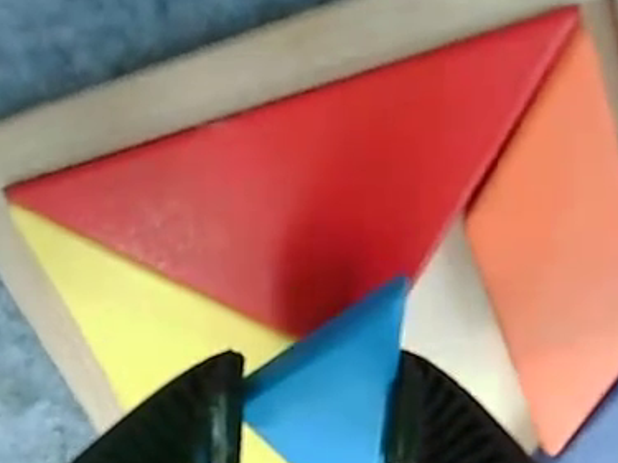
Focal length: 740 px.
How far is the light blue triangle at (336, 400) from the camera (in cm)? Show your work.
Actual size ≈ 2.2 cm
Endpoints: (245, 388), (389, 408)
Size in the image = √((389 − 245)² + (408 − 388)²) = 145 px
Depth = focal length × actual size ÷ size in the image = 740 × 2.2 ÷ 145 = 11.2 cm
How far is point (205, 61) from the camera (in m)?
0.111
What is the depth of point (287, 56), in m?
0.108
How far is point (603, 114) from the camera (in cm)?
10.5
